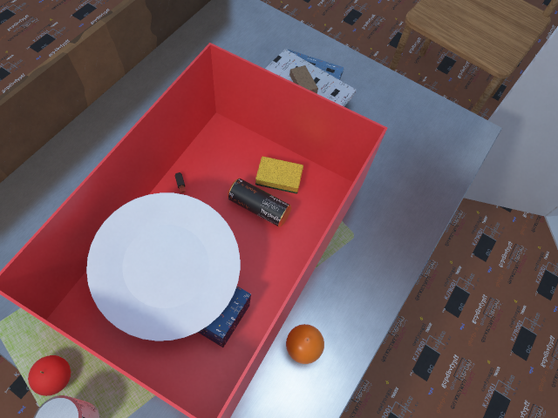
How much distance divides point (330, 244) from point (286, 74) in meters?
0.454

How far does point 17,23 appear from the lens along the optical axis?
222.6cm

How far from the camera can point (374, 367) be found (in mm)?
1611

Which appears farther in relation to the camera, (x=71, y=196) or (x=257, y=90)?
(x=257, y=90)

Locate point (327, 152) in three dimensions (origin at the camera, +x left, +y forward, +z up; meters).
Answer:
(-0.108, 1.042, 0.125)

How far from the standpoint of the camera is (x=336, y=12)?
7.883 feet

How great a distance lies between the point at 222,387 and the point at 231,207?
0.371 m

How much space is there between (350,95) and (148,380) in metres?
0.786

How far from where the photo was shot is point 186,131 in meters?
1.049

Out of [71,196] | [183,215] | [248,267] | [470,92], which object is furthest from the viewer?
[470,92]

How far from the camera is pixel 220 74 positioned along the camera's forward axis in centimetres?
101.7

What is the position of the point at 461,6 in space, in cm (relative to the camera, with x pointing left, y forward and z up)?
(-70.0, 179.7, 77.7)

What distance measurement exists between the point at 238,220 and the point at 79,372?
0.421m

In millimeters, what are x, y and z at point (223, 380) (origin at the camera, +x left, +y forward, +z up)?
(102, 867, -318)

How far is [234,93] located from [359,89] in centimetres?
35.6

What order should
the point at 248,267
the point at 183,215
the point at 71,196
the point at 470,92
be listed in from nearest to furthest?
the point at 71,196 → the point at 183,215 → the point at 248,267 → the point at 470,92

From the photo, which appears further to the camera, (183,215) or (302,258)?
(302,258)

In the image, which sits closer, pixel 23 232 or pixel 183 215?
pixel 183 215

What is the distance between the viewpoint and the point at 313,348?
0.846 meters

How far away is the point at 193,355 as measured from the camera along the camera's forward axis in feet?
2.900

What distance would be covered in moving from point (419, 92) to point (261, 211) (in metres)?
0.561

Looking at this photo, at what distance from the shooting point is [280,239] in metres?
1.005

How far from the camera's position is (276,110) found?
1.014 m
